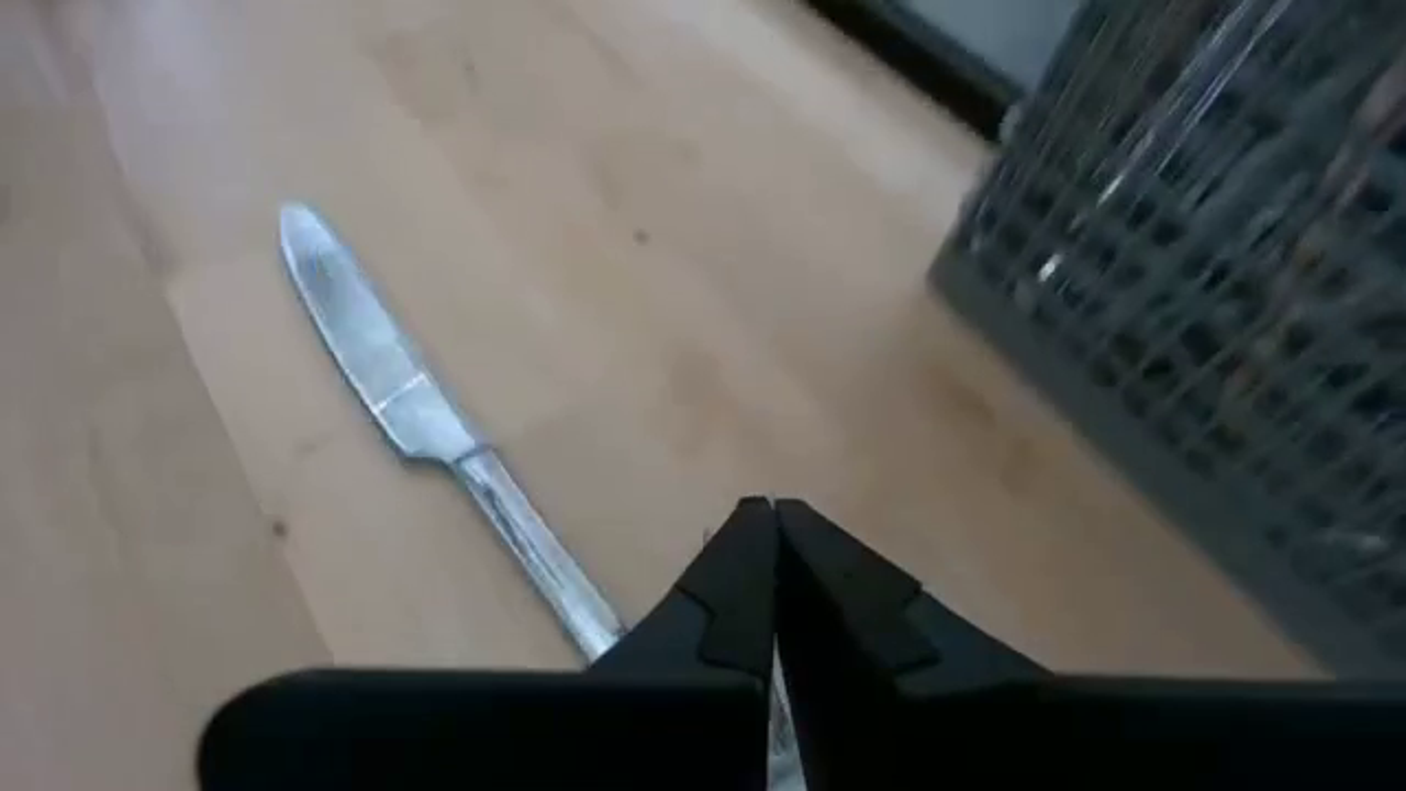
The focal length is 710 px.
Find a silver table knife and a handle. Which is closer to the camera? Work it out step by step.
Silver table knife: at (422, 420), depth ≈ 18.4 cm
Handle: at (587, 618), depth ≈ 16.1 cm
Comparison: 16.1 < 18.4
Closer: handle
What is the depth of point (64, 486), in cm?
16.1
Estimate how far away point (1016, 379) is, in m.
0.23
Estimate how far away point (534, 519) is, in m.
0.17
